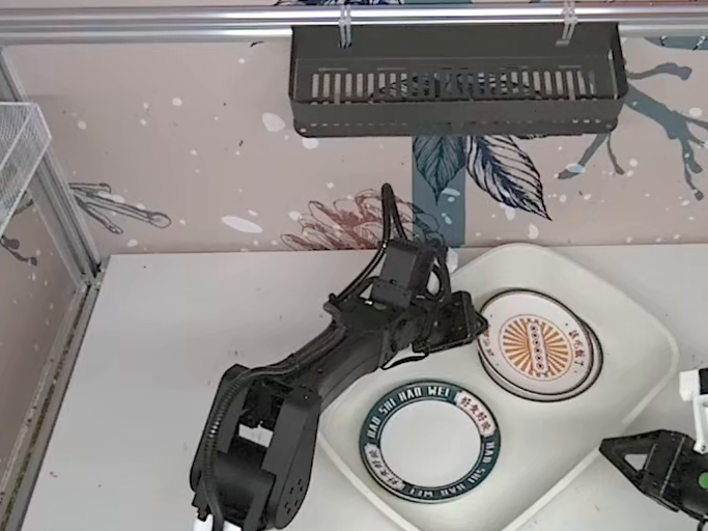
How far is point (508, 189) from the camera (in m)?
1.190
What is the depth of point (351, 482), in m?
0.884
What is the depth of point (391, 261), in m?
0.890
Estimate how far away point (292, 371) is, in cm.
68.7
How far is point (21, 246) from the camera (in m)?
1.097
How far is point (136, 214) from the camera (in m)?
1.209
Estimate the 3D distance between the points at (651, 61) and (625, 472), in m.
0.584
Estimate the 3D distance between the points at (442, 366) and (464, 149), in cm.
33.0
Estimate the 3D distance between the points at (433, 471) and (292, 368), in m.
0.332
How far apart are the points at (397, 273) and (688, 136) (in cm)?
53.1
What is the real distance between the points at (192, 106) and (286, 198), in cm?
20.2
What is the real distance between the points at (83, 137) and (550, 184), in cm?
70.1
